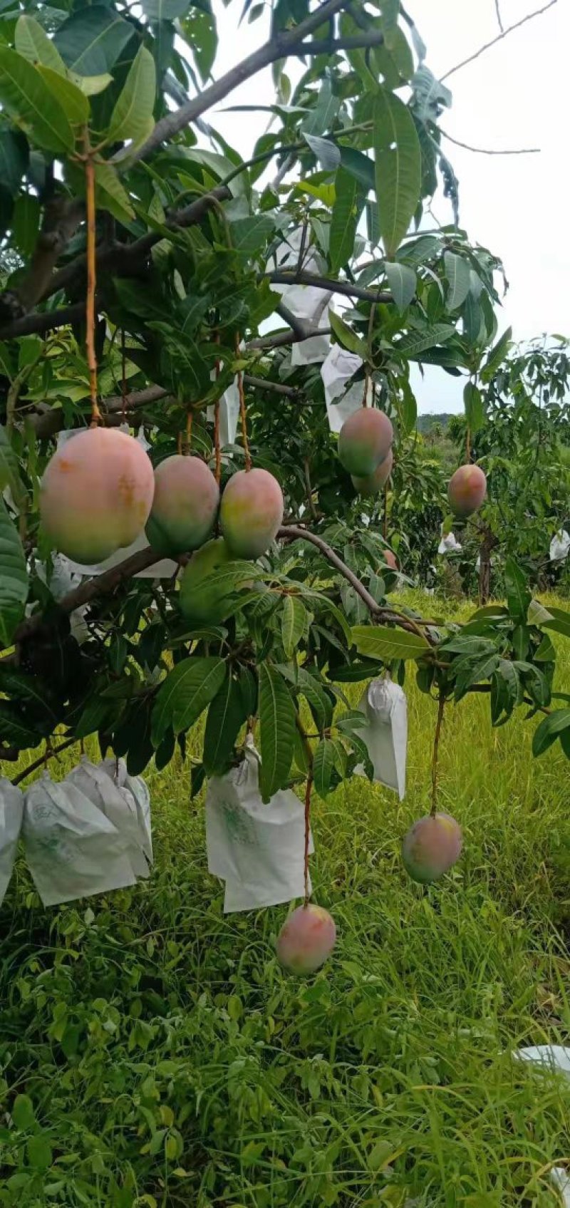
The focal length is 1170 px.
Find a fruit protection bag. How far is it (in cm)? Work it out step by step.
Position in the image: (254, 839)
Opposite edges: (246, 745), (268, 905)
Span in pixels = sqrt((268 - 246)**2 + (905 - 745)**2) = 162 px
Actual span ~ 24.6 cm
Distance from the camera = focal length * actual span / span in pixels = 1170 * 24.6 / 162 = 177.7 cm
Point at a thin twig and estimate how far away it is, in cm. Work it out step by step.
Position in the image: (436, 755)
Opposite edges: (432, 817), (442, 693)
Span in pixels = sqrt((442 - 432)**2 + (817 - 693)**2) = 124 px
Actual span ~ 18.1 cm
Distance from the camera = focal length * actual span / span in pixels = 1170 * 18.1 / 124 = 170.8 cm
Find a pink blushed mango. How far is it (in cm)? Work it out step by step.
Position in the image: (95, 494)
Opposite edges: (74, 559), (117, 429)
Span in pixels = sqrt((117 - 74)**2 + (559 - 429)**2) = 137 px
Actual span ~ 13.4 cm
Distance from the camera = focal length * actual span / span in pixels = 1170 * 13.4 / 137 = 114.4 cm
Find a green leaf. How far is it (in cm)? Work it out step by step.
Position in the image: (395, 168)
Opposite edges: (392, 93), (392, 255)
Span in pixels = 255 - 93 = 162 px
Actual span ~ 16.7 cm
Distance from the camera = focal length * actual span / span in pixels = 1170 * 16.7 / 162 = 120.6 cm
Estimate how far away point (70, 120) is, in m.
1.053
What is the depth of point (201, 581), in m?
1.455
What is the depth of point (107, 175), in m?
1.092
